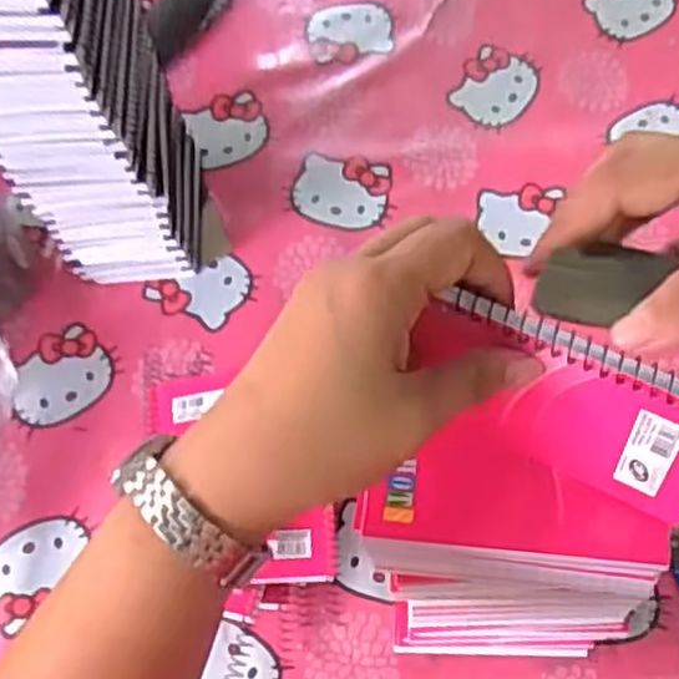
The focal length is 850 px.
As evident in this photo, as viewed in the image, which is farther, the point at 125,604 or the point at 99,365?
the point at 99,365

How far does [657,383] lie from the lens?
28.6cm

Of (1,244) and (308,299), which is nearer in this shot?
(308,299)

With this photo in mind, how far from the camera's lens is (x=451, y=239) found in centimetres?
29.7

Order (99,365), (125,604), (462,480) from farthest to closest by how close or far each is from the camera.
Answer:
(99,365)
(462,480)
(125,604)

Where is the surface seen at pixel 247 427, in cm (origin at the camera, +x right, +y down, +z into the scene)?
(-2.9, 3.1, 28.1)

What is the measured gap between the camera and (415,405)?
285 millimetres

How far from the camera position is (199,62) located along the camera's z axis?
2.801 feet

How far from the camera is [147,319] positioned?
0.713 metres

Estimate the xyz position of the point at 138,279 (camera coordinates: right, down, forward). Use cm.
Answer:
(-15.8, -3.9, 74.7)

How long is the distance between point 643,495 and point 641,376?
70 mm

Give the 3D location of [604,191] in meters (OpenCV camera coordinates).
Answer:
(0.095, -0.050, 0.307)

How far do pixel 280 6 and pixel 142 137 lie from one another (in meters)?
0.297

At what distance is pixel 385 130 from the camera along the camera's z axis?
782mm

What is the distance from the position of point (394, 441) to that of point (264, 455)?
0.140ft

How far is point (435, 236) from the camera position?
295 mm

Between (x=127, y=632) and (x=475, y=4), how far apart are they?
0.723 metres

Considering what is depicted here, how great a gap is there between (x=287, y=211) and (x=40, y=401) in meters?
0.246

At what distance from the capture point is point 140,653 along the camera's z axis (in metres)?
0.271

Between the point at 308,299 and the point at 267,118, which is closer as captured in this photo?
the point at 308,299

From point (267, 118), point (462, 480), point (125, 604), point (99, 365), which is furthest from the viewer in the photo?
point (267, 118)

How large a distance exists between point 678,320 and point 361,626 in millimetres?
356

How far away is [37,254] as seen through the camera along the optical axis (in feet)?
2.488
